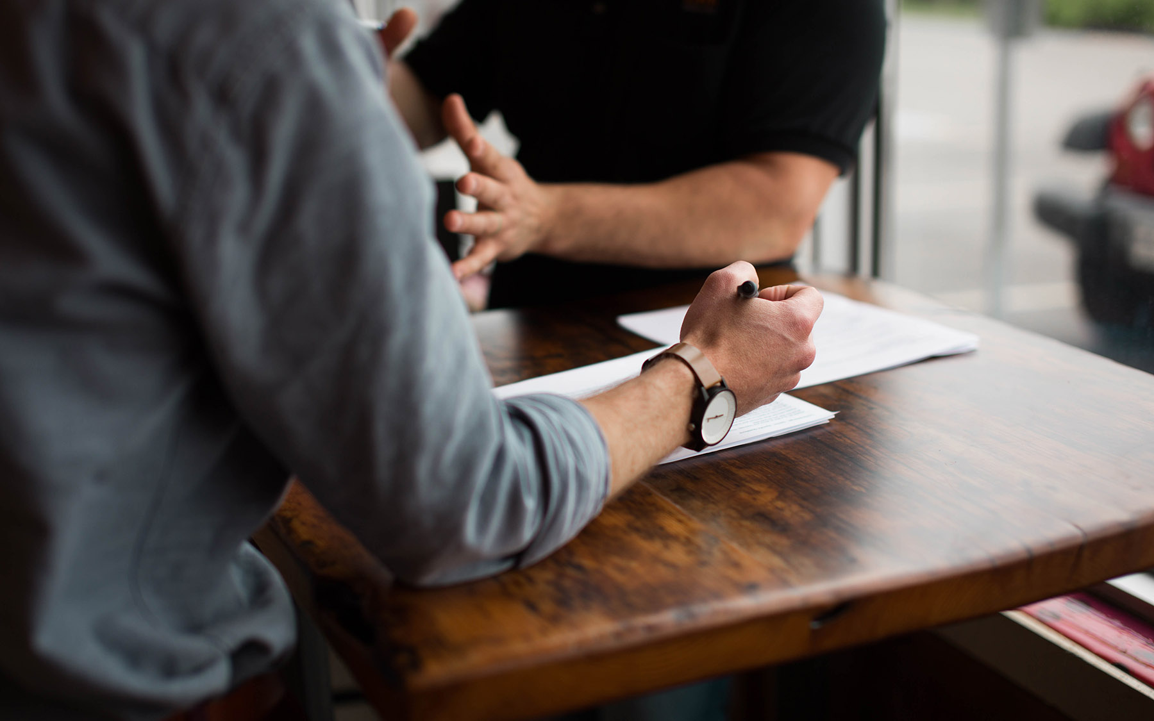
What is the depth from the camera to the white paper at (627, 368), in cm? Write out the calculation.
Edge pixels: (495, 389), (832, 417)
Actual size parallel to the image plane ≈ 36.8 cm
Size in the image = √((832 − 495)² + (417 − 389)²) = 338 px
Focal length ≈ 880 px
Depth = focal length × actual size / size in the image = 880 × 36.8 / 338 = 95.8 cm
